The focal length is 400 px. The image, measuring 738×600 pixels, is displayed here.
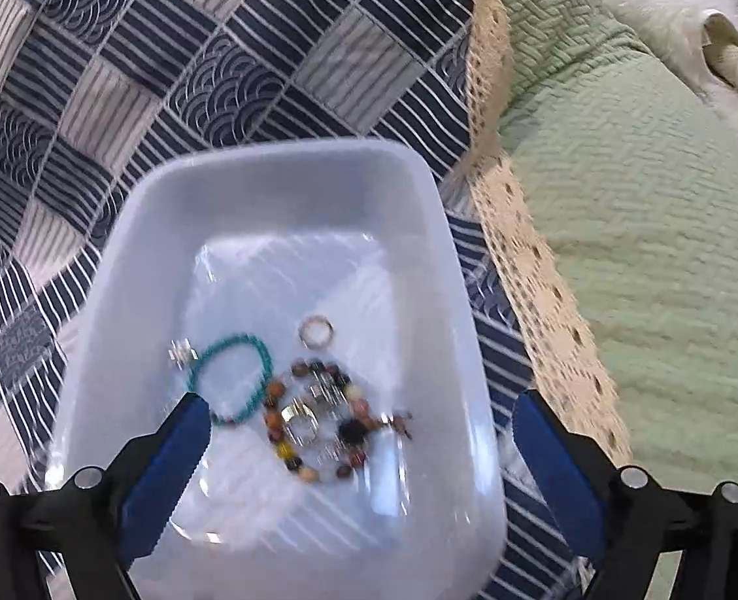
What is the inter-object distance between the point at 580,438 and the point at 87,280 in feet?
1.17

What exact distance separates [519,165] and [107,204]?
1.101 feet

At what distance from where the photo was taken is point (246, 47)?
230mm

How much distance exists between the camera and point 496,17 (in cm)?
20.8

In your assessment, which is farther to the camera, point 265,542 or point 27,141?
point 27,141

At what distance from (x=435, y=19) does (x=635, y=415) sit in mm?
287

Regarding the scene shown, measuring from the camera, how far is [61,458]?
0.14m

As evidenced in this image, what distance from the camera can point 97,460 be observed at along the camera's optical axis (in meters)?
0.16

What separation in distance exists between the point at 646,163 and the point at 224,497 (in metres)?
0.35

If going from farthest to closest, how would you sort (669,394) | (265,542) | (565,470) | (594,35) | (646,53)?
(646,53), (594,35), (265,542), (669,394), (565,470)

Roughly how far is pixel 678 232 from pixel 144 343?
0.34 metres

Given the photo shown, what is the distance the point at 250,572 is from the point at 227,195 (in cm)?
25.3

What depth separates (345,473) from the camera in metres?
0.21

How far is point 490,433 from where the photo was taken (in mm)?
159

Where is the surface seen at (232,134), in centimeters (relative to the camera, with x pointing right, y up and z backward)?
(-10.0, 12.1, -26.5)

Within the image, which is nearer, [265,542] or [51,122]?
[265,542]

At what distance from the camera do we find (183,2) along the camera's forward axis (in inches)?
8.00

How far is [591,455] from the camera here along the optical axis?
2.99 inches

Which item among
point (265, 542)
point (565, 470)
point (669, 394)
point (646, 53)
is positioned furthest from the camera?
point (646, 53)

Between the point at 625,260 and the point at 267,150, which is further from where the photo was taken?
the point at 267,150

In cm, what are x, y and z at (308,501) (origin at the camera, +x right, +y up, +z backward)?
(-3.3, -11.3, -20.3)

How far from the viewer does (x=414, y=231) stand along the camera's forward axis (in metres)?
0.24

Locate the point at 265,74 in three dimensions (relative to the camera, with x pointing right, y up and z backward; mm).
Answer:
(-72, 157, -243)
